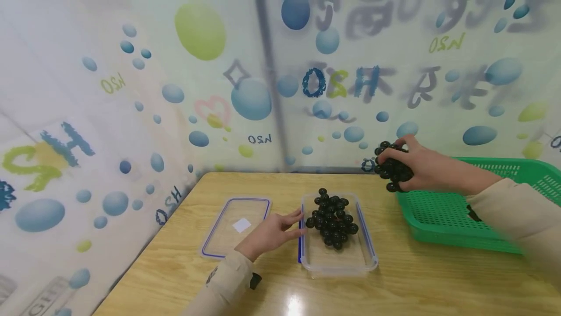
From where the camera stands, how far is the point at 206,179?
0.762 m

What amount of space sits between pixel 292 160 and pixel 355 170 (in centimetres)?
21.8

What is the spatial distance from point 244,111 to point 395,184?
17.72 inches

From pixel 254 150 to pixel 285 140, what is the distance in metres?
0.115

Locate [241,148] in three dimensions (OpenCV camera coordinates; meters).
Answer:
(-0.149, -0.036, 0.715)

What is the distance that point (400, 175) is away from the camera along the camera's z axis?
38.9cm

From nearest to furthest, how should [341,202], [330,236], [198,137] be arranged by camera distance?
1. [330,236]
2. [341,202]
3. [198,137]

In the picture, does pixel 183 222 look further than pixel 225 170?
No

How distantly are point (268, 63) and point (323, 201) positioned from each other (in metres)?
0.408

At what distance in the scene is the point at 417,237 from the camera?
1.519ft

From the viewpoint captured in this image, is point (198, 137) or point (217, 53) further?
point (198, 137)

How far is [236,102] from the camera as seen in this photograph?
607 millimetres

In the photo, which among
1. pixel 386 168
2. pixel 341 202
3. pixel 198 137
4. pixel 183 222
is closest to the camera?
pixel 386 168

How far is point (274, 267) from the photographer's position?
464 millimetres

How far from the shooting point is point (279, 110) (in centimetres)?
60.6

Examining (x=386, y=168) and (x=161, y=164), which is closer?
(x=386, y=168)

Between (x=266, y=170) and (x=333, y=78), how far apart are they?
16.16 inches

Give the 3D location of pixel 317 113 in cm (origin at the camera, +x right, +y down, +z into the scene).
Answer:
(9.9, -14.5, 62.1)

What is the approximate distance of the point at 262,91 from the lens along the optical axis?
573 mm

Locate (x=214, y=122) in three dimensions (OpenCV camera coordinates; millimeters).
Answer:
(-225, -126, 669)

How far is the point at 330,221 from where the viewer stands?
488mm

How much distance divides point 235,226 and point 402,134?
0.552m

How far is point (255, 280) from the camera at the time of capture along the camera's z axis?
40.7 centimetres
